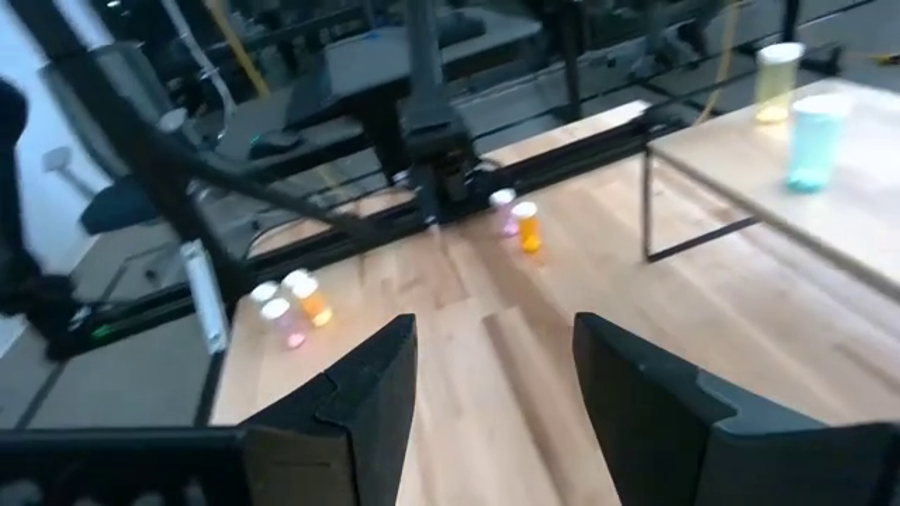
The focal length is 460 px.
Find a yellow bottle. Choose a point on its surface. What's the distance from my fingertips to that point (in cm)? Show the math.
Where the fingertips would meet: at (504, 330), depth ≈ 10.9 cm
Yellow bottle: at (526, 210), depth ≈ 56.1 cm
Forward = object depth − fingertip depth = 56.1 − 10.9 = 45.2 cm
Right of the fingertips ≈ 7.1 cm
Down from the fingertips ≈ -7.1 cm
Total distance = √(forward² + right² + down²) = √(45.2² + 7.1² + (-7.1)²) = 46.3 cm
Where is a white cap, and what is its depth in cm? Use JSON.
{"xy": [779, 54], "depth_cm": 37.6}
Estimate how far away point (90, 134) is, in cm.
231.5
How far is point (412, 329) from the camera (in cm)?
9.7
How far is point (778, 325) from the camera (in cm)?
41.5
